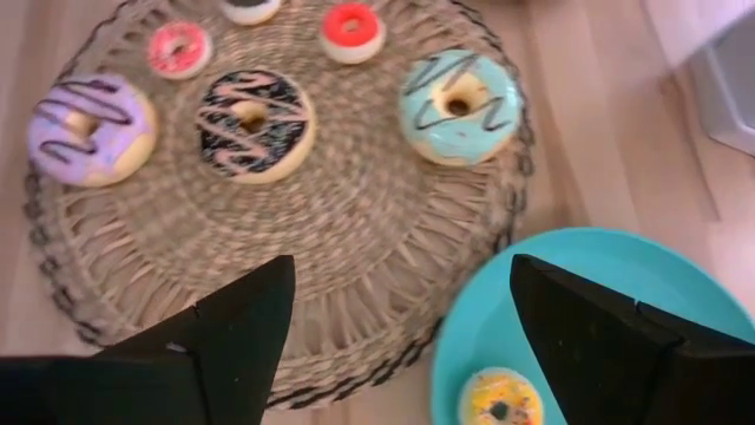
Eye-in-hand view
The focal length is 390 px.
If arms enter from the left and right edges of the photo and the nearer arm always does the grasp, should the left arm take the tiny yellow donut at (499,401)?
Answer:
no
Gripper's leading side when heading for the tiny yellow donut at (499,401), camera view: left or right?
Answer:
right
